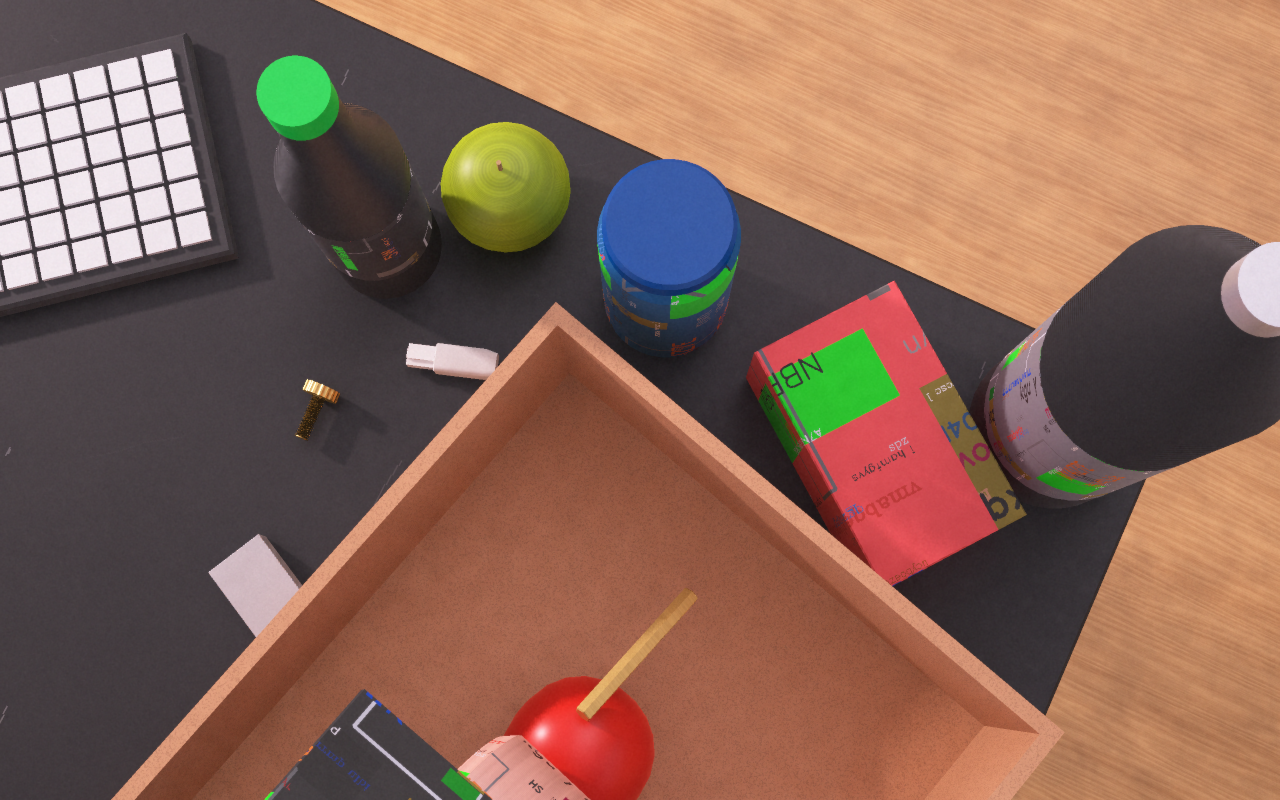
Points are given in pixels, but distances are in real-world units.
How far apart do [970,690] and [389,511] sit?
11.19 inches

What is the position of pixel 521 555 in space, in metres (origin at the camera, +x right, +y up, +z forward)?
(-0.062, -0.082, 0.828)

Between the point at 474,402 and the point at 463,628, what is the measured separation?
0.154 m

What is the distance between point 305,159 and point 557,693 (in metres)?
0.278

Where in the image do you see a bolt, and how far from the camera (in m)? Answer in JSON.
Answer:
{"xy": [315, 406], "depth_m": 0.832}

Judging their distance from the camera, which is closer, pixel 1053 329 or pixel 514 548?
pixel 1053 329

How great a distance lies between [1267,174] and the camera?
5.167ft

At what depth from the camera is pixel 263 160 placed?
869 millimetres

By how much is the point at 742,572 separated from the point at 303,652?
0.748 feet

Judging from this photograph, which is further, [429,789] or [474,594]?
[474,594]

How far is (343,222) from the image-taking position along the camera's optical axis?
2.351 ft

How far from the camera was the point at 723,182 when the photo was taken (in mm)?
1576

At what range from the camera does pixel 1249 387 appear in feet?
1.895

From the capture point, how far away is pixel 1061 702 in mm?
1486

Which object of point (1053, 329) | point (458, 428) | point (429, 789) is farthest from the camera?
point (458, 428)

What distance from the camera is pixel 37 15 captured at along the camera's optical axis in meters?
0.884

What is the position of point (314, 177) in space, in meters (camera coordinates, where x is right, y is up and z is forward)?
(-0.142, 0.097, 0.688)

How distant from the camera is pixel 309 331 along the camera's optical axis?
0.852m
